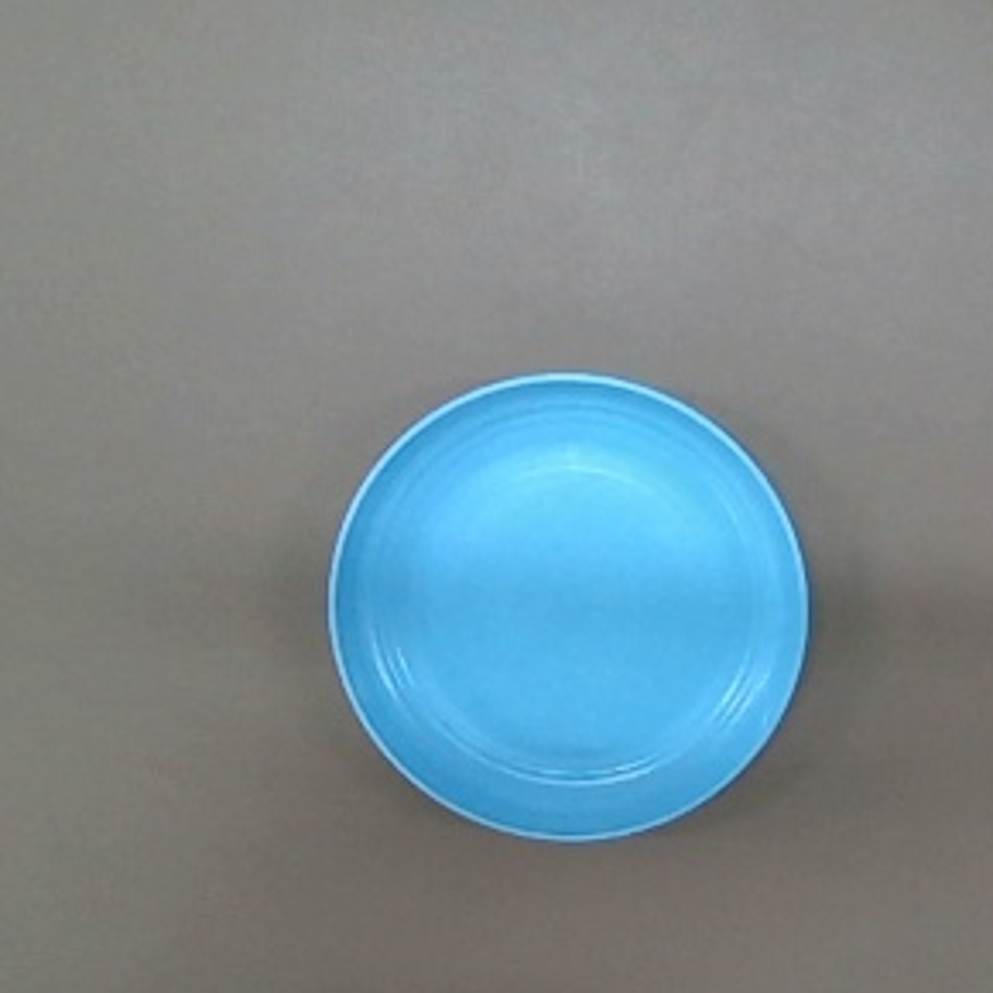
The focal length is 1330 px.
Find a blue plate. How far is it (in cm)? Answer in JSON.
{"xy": [570, 590], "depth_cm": 56.9}
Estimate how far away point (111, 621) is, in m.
0.574
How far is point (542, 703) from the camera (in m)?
0.577
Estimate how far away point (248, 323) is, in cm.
55.3
